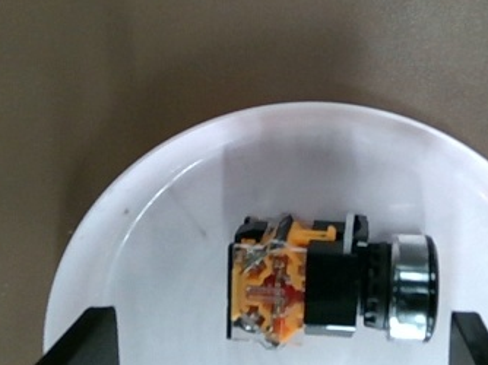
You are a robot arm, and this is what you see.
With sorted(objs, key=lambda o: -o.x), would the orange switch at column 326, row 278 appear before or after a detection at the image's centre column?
before

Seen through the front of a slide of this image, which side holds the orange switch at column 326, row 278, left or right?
right

